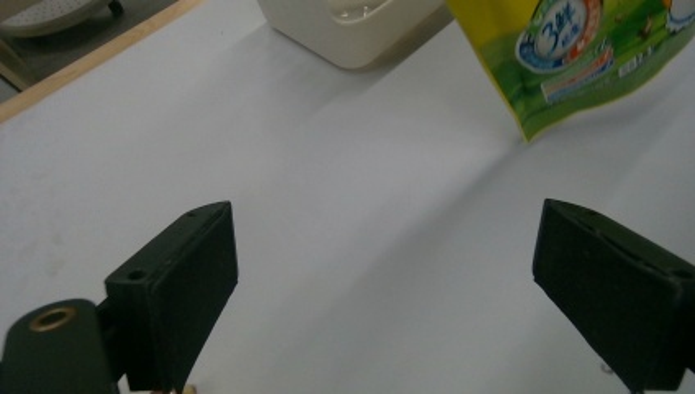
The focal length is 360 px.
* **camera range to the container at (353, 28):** 25.0 cm
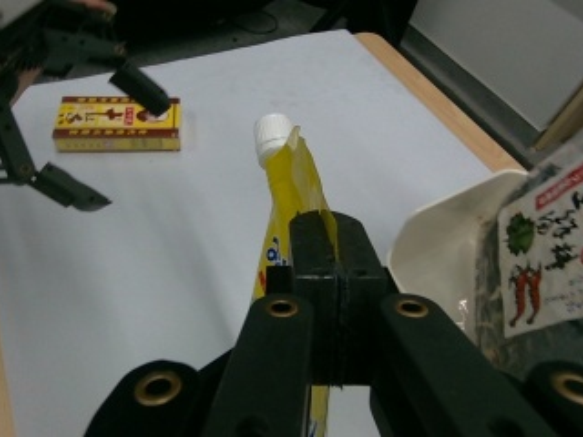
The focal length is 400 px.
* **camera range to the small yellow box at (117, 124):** 39.6 cm
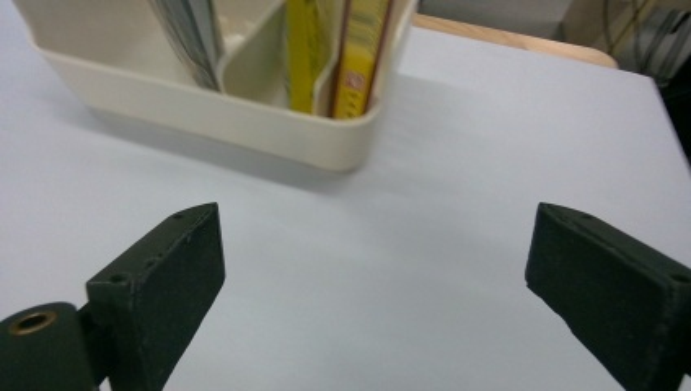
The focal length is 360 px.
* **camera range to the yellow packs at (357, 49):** 18.5 cm
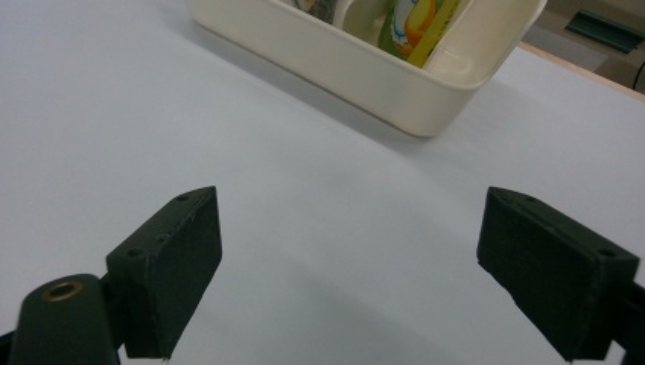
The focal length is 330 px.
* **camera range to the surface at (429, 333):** 14.4 cm
